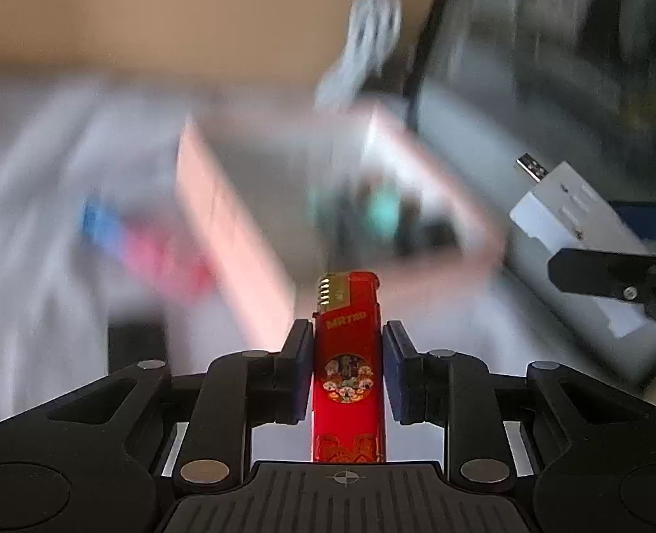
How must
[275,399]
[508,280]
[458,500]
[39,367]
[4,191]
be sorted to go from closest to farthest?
[458,500] < [275,399] < [39,367] < [4,191] < [508,280]

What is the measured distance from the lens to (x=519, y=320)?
378 mm

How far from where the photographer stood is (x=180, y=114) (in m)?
0.378

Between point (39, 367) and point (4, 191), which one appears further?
point (4, 191)

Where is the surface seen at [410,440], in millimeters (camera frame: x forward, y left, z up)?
(280, -50, -109)

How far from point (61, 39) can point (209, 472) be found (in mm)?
406

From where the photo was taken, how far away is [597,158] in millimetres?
324

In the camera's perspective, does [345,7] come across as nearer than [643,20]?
No

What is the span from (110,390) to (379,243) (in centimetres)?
30.0

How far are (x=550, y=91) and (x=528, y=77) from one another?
25 mm

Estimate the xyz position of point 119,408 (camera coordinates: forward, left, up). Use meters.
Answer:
(0.077, 0.037, -0.026)

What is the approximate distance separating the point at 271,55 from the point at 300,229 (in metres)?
0.199

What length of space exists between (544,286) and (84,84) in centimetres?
43.4

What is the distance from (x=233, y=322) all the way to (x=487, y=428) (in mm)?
269

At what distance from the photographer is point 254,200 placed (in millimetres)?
402

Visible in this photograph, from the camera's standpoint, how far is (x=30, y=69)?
0.330 meters

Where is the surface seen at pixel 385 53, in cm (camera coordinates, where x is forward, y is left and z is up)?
(44.0, -5.7, 21.2)

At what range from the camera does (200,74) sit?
1.383 ft

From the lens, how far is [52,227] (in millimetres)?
338

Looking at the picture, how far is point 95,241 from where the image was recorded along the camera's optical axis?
1.114 feet

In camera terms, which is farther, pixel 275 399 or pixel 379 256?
pixel 379 256

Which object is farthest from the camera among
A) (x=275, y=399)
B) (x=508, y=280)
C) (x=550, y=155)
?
(x=508, y=280)

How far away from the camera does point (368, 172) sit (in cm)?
49.4
